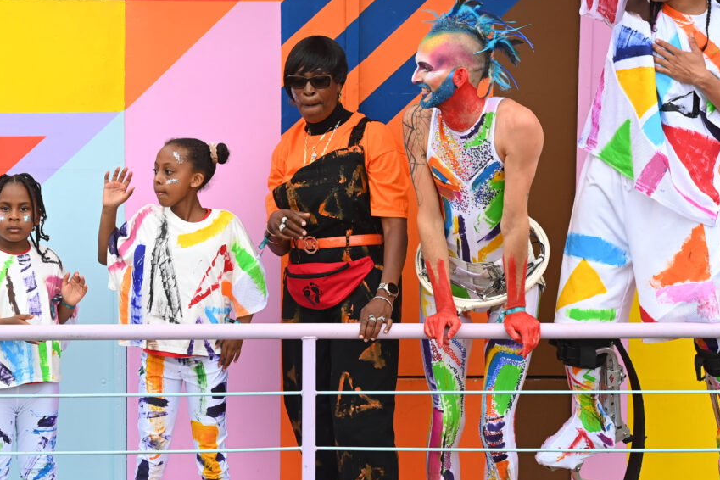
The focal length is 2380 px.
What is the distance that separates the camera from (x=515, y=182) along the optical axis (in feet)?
25.0

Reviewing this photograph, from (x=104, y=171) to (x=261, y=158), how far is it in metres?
0.61

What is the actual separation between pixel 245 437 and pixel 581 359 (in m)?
1.82

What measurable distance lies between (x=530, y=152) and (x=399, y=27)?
5.93 feet

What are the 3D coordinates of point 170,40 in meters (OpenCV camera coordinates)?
(-0.73, -0.77, 9.23)

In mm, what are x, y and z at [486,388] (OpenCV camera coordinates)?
(423, 498, 7977)

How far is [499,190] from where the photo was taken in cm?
776

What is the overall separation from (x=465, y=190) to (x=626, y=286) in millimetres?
762

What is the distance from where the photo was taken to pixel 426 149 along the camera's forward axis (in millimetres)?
7868

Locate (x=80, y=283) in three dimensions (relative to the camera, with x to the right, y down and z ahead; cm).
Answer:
(-98, 15, 833)

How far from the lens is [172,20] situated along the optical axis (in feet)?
30.3

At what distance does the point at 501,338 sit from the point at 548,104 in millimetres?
2004

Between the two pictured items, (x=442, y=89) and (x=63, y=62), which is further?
(x=63, y=62)

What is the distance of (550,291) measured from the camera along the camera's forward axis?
944 centimetres

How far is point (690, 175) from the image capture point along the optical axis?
800cm

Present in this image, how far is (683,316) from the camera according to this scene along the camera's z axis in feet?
26.2

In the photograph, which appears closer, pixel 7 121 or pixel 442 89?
pixel 442 89

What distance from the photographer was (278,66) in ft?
30.4

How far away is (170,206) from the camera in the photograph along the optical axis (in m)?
8.34

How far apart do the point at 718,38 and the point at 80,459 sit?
3.06m

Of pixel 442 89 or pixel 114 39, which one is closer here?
pixel 442 89
